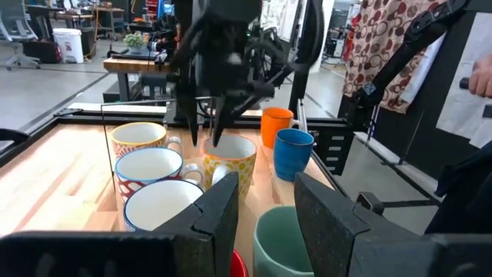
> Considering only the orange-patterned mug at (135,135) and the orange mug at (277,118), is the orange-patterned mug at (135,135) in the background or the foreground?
the foreground
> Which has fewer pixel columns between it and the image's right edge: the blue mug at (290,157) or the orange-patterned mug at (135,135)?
the blue mug
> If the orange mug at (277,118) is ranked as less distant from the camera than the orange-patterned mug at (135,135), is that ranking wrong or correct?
wrong
